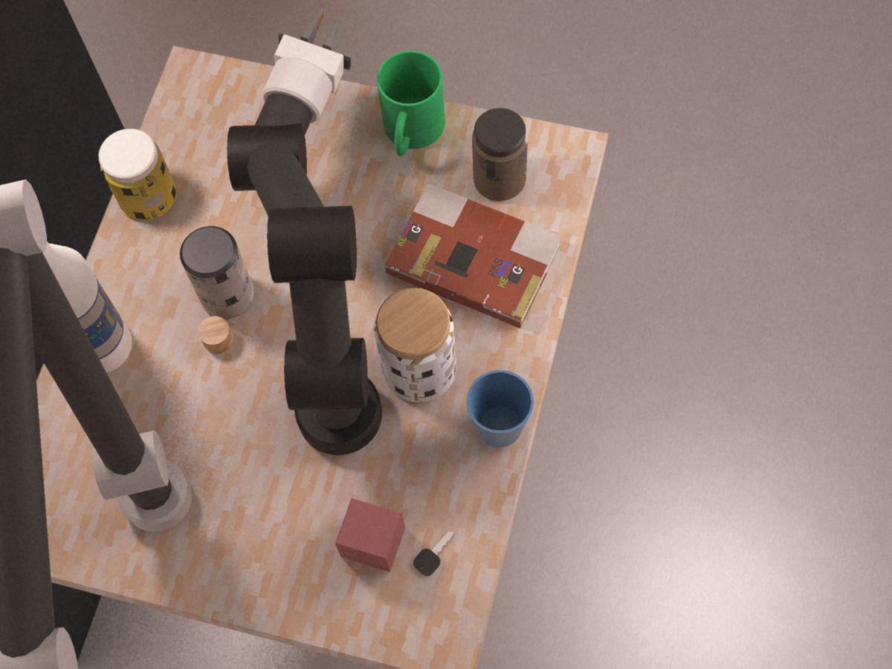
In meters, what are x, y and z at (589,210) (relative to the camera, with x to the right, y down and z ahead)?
(0.178, -0.154, 1.653)

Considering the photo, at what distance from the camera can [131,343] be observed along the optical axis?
5.250 ft

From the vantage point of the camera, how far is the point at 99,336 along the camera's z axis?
4.944ft

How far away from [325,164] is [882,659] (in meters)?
1.357

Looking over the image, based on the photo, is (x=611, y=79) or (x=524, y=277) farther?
(x=611, y=79)

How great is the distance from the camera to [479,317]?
159.8cm

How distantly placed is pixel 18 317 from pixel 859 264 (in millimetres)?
1942

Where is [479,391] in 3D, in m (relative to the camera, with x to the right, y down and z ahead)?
(0.038, 0.064, 1.498)

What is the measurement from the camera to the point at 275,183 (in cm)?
142.3

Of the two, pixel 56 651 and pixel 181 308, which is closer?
pixel 56 651

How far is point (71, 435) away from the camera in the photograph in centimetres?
155.6

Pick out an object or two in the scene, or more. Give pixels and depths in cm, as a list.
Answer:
- block (370, 534): 143.5 cm

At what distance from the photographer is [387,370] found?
4.914 ft

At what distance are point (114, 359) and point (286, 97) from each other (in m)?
0.369

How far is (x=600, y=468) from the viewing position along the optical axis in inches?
97.40

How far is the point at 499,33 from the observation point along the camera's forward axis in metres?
2.872

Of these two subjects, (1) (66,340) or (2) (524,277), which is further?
(2) (524,277)

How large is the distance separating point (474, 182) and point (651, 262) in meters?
1.053
